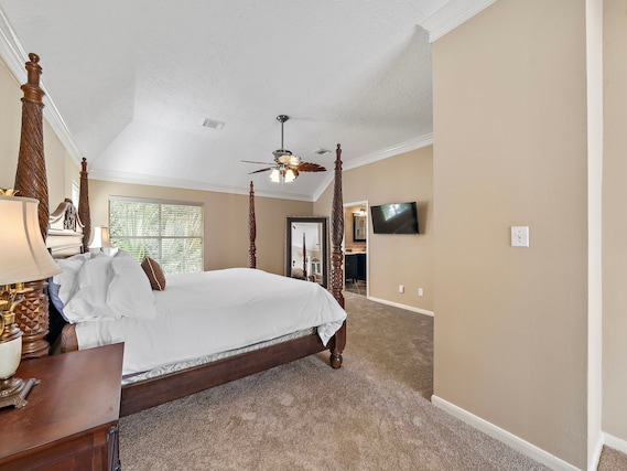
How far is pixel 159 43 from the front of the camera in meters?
2.16

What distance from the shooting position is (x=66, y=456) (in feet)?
2.54

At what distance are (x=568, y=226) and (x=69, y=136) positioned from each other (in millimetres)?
4412

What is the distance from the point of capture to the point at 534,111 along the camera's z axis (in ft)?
5.36

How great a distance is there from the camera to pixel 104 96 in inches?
100

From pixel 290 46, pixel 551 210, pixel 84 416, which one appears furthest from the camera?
pixel 290 46

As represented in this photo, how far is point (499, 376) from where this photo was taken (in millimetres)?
1784

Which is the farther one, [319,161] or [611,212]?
[319,161]

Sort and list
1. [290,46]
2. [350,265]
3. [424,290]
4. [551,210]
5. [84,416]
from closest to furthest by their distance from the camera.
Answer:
[84,416] < [551,210] < [290,46] < [424,290] < [350,265]

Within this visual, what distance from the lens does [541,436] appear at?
1.62 m

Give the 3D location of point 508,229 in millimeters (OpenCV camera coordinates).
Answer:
(1192, -34, 1743)

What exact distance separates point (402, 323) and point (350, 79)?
326cm

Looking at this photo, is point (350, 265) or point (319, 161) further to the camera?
point (350, 265)

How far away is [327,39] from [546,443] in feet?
10.2

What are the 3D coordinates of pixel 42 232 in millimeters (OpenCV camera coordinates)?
(-1303, -16, 1225)

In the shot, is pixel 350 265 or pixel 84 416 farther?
pixel 350 265

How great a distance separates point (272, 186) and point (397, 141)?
287cm

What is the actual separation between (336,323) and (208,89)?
2847 mm

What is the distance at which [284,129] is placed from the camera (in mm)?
4191

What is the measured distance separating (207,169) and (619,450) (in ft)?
18.8

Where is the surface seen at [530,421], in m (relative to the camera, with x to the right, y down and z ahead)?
(1.26, 1.09, 1.66)

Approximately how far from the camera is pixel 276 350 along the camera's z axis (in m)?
2.29

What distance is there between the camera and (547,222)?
1596mm
